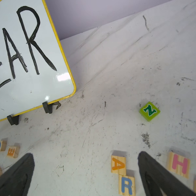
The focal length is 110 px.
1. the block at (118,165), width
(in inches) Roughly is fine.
about 1 inch
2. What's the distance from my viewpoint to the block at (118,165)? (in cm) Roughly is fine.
about 22 centimetres
